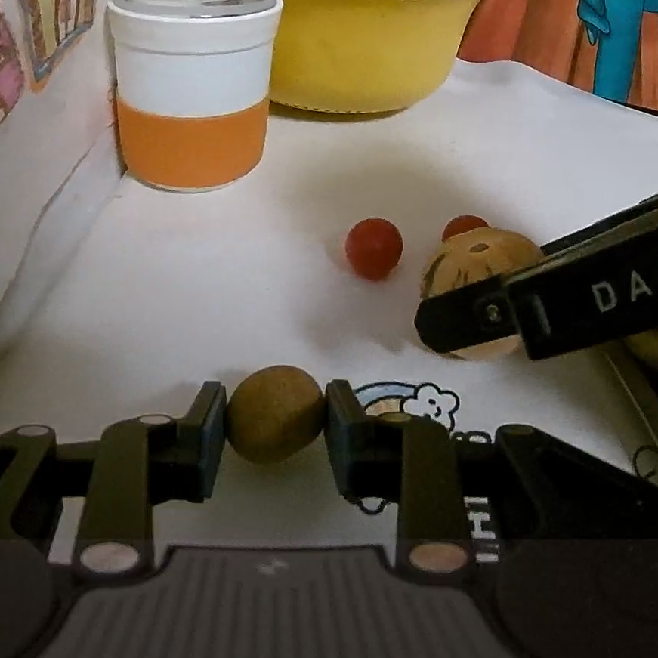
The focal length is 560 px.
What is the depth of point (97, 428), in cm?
16.9
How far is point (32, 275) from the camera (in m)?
0.21
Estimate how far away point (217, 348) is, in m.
0.20
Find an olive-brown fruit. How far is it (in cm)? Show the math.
Pixel: (275, 409)
Edges: (251, 374), (296, 452)
Apparent size = √((296 − 251)² + (452 − 374)²) = 90 px
True size ≈ 2.5 cm
Distance = focal length × true size / apparent size = 560 × 2.5 / 90 = 15.6 cm
